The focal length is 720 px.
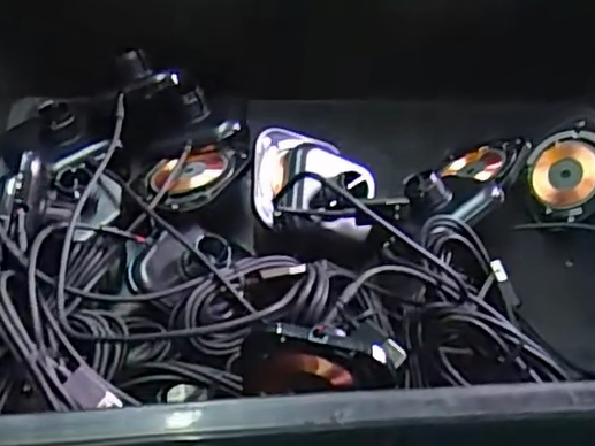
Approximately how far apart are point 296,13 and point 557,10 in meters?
0.15

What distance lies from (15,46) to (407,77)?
24.1 centimetres

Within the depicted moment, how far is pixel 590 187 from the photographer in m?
0.41

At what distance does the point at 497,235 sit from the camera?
40.8 cm

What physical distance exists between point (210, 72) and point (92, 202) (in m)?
0.11

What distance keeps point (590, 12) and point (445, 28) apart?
0.09m

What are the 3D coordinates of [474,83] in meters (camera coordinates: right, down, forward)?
(0.116, -0.092, 0.471)

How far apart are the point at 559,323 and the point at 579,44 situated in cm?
17.6

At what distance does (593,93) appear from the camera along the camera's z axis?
473mm

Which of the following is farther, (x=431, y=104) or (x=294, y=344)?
(x=431, y=104)

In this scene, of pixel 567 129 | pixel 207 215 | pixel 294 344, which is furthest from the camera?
pixel 567 129

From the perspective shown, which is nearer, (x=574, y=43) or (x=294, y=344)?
(x=294, y=344)

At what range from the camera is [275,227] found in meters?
0.38

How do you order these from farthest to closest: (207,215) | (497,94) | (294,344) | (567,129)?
(497,94)
(567,129)
(207,215)
(294,344)

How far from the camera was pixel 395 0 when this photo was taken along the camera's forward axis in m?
0.42

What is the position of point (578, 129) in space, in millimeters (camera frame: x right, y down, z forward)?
(164, -55, 418)

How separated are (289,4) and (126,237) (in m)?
0.17

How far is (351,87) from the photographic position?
1.540ft

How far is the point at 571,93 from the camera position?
1.557 ft

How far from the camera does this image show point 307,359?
0.906ft

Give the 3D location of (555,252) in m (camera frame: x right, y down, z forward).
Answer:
(0.145, 0.017, 0.402)

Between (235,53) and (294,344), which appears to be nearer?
(294,344)

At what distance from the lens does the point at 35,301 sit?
300mm
